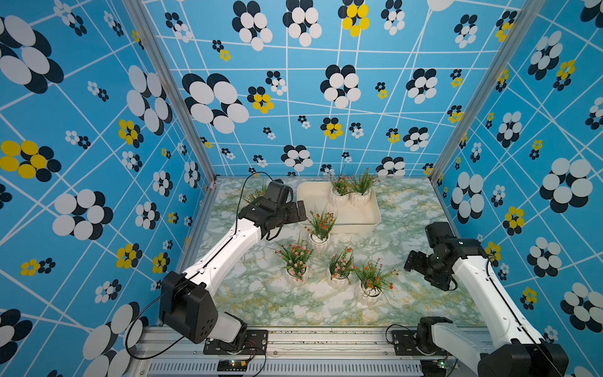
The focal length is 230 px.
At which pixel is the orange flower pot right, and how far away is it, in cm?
(368, 179), 101.9 cm
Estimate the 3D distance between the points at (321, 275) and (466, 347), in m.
0.490
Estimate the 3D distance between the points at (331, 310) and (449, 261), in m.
0.443
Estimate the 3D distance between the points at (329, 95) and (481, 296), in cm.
81.4
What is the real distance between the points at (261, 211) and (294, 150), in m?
0.635
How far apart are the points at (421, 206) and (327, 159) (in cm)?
51.2
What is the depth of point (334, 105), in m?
0.970
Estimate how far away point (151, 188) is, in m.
0.803
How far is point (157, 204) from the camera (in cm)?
83.1
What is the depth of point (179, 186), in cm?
97.5
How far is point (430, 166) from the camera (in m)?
1.213
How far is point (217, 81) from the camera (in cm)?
88.8
